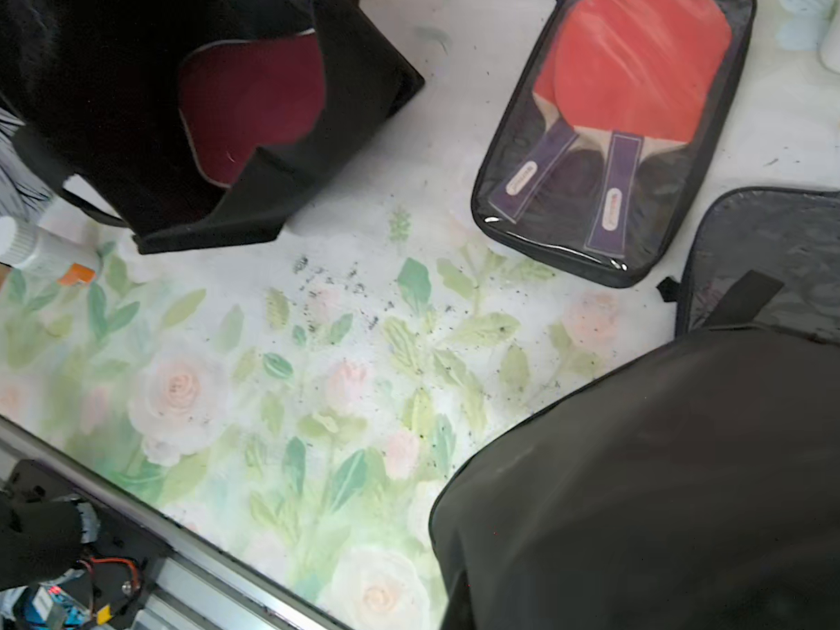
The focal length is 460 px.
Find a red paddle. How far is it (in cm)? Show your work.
Pixel: (643, 36)
Endpoints: (554, 84), (693, 136)
Span in the image = √((693 - 554)² + (136 - 84)²) = 148 px
Physical span ≈ 12.7 cm
Distance from the camera = focal length · physical span / span in the image = 460 · 12.7 / 148 = 39.5 cm
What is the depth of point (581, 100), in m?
0.408
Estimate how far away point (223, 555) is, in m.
0.398
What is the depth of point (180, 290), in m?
0.470
